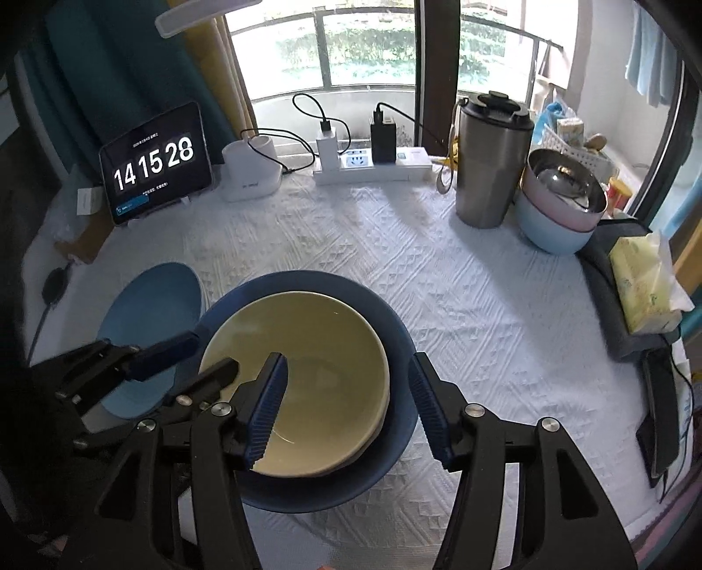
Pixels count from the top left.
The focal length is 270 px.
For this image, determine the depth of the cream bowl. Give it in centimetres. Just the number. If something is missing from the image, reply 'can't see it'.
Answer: 19.1
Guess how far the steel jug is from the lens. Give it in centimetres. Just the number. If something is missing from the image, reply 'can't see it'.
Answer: 24.3
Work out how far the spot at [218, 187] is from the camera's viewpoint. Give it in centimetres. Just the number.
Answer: 43.4
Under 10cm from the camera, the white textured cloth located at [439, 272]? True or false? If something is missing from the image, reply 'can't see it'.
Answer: False
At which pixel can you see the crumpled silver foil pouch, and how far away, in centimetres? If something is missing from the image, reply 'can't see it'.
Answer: can't see it
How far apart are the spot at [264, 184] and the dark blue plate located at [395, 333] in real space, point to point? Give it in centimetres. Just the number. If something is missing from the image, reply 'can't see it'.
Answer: 35.2
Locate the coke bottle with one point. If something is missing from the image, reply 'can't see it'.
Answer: can't see it
